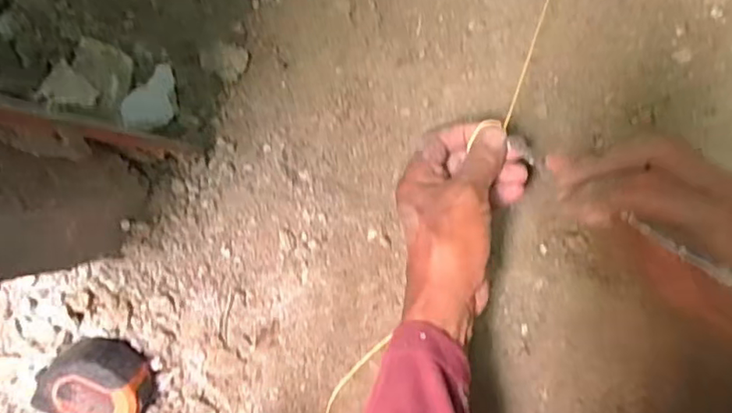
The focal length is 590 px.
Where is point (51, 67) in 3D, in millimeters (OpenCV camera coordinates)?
(-299, -132, 574)

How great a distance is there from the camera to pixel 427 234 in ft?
1.215

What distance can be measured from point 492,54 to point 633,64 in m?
0.114

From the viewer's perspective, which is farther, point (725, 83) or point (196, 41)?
point (196, 41)

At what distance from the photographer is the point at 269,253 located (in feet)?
1.665

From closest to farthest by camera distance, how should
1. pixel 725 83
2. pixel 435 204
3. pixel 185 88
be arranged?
pixel 435 204 → pixel 725 83 → pixel 185 88

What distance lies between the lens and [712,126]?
1.491 feet

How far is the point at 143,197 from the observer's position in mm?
496

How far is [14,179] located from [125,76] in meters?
0.214

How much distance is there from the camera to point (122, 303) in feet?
1.672

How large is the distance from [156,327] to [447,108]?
318 mm

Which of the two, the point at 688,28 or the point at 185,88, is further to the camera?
the point at 185,88

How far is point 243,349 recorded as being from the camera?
0.505 m

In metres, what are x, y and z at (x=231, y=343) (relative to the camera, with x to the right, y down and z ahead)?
(-0.115, 0.118, 0.508)

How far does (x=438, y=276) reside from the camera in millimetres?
358

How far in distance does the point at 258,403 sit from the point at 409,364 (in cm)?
21.9

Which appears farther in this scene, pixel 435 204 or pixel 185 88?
pixel 185 88

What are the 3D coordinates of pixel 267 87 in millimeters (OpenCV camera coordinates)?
(-88, -108, 537)

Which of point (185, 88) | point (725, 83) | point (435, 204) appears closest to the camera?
point (435, 204)

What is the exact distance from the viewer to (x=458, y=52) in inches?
19.65

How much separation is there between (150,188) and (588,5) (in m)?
0.395

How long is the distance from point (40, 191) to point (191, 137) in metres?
0.165

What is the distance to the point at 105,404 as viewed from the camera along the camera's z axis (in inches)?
20.53
